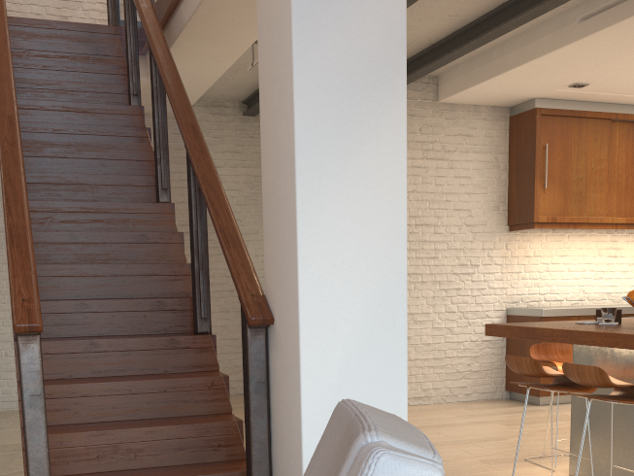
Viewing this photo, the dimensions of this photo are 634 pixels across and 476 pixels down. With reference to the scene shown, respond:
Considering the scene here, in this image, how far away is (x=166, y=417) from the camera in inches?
160

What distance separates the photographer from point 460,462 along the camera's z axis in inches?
211

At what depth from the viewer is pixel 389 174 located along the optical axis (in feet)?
10.9

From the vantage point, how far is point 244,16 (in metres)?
5.84

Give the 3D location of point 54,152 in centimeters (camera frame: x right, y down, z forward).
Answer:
(-167, -52, 568)

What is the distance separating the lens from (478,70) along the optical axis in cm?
758

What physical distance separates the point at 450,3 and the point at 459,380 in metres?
3.55

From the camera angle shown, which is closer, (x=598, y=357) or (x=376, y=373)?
(x=376, y=373)

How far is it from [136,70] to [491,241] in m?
3.77

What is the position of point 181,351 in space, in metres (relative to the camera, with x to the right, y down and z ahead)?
(-0.70, 0.58, 4.36)

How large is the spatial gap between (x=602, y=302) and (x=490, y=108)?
7.54ft

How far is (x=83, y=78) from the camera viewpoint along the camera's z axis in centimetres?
676

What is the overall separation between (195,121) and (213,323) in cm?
112

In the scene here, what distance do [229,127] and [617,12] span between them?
4.36m

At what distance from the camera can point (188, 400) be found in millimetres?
4108

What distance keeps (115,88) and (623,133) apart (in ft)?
15.8

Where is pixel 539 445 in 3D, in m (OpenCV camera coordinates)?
(1.60, 1.46, 5.90)

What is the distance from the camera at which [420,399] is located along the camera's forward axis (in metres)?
8.04

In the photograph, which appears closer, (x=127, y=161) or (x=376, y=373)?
(x=376, y=373)

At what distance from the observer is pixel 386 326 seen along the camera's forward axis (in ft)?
10.8

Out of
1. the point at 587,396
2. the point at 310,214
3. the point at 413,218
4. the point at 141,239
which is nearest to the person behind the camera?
the point at 310,214

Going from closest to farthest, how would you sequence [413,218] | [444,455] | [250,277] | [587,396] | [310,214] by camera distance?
[310,214] → [250,277] → [587,396] → [444,455] → [413,218]

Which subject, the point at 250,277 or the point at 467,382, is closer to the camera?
the point at 250,277
